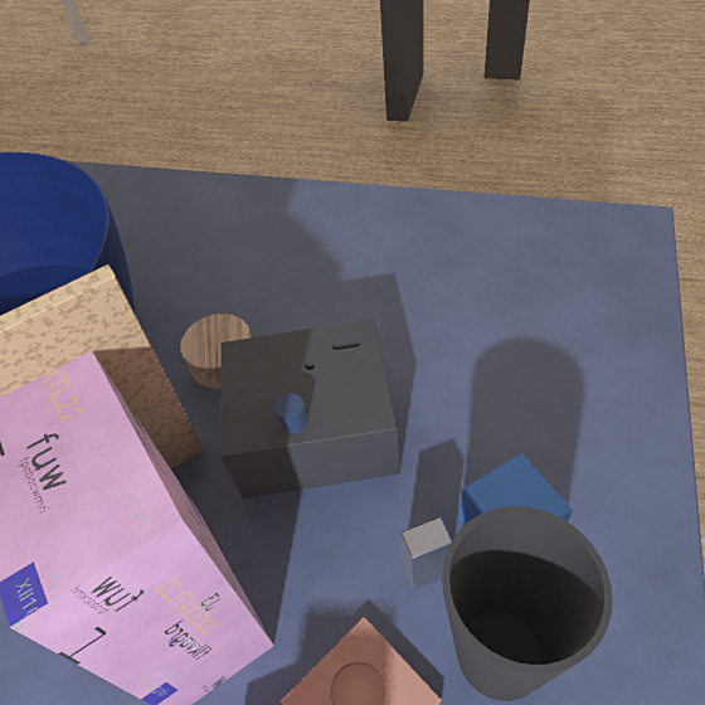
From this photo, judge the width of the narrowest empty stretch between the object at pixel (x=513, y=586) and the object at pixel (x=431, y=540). 2cm
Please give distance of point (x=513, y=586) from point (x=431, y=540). 5cm
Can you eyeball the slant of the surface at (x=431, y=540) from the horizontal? 1°
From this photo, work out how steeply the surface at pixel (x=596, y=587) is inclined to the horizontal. 84°
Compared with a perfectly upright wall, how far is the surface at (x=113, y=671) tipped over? 0°
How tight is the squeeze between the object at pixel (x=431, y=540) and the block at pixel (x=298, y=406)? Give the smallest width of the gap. 6cm
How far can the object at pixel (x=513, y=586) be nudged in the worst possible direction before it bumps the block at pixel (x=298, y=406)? 9cm
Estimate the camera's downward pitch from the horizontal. 52°
